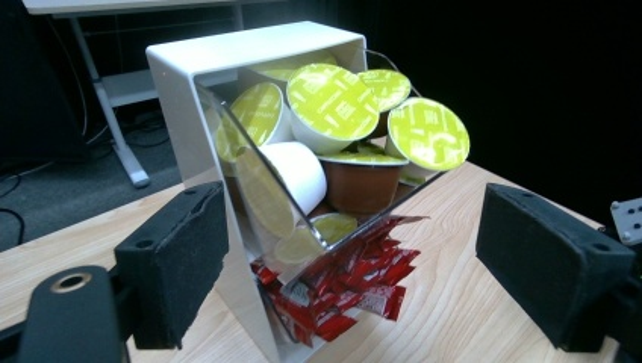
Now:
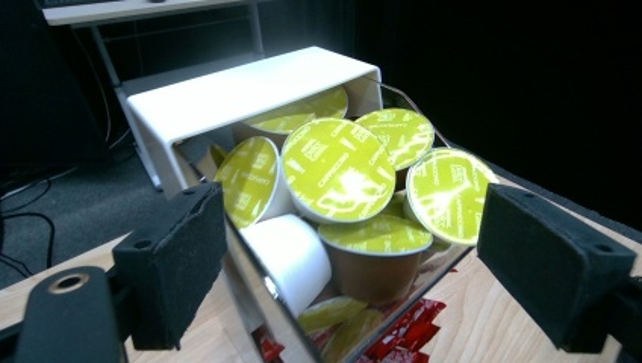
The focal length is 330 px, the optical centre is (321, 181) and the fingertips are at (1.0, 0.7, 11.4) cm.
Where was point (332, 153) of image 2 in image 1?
[328, 90]
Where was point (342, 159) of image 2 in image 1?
[336, 95]
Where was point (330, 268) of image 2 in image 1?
[326, 184]
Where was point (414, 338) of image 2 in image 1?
[392, 276]
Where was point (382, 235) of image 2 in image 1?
[368, 156]
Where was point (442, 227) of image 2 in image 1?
[417, 155]
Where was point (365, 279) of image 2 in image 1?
[355, 189]
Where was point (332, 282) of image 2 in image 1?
[327, 199]
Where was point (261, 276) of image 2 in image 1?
[276, 179]
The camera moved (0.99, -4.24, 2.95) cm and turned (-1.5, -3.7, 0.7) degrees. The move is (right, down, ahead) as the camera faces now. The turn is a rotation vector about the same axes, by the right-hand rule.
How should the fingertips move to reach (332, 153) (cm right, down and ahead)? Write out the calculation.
Match in image 1: (328, 90)
Lens distortion: small
With the camera's turn undone = (328, 90) rotated by (1.5, 3.7, -0.7) degrees = (348, 80)
Shift in y = 80 - 153 = -73 px
Pixels from centre = 80 - 181 = -101 px
Depth = (focal length * move down - pixels from centre * move ahead) / shift = (330 * (-4.24) - (-101) * 2.95) / (-73) = (-1399.2 - (-297.95)) / (-73) = -1101.25 / (-73) = 15.1 cm
Right of the camera = (x - centre x) * depth / focal length = (332 - 321) * 15.1 / 330 = 0.5 cm
Down from the camera = (y - centre y) * depth / focal length = (153 - 181) * 15.1 / 330 = -1.3 cm
From the fingertips = (right, down, depth) - fingertips = (0.5, -1.3, 15.1) - (1.0, 0.7, 11.4) = (-0.5, -2.0, 3.7) cm
If I closed now, would that point be between the fingertips? no
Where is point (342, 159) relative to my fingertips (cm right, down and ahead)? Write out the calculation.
Match in image 1: (336, 95)
Lens distortion: small
With the camera's turn undone = (336, 95) rotated by (1.5, 3.7, -0.7) degrees = (357, 85)
Shift in y = 85 - 159 = -74 px
Pixels from centre = 85 - 181 = -96 px
Depth = (focal length * move down - pixels from centre * move ahead) / shift = (330 * (-4.24) - (-96) * 2.95) / (-74) = (-1399.2 - (-283.2)) / (-74) = -1116 / (-74) = 15.1 cm
Right of the camera = (x - centre x) * depth / focal length = (342 - 321) * 15.1 / 330 = 1.0 cm
Down from the camera = (y - centre y) * depth / focal length = (159 - 181) * 15.1 / 330 = -1.0 cm
From the fingertips = (right, down, depth) - fingertips = (1.0, -1.0, 15.1) - (1.0, 0.7, 11.4) = (0.0, -1.7, 3.7) cm
If I closed now, would that point be between the fingertips? no
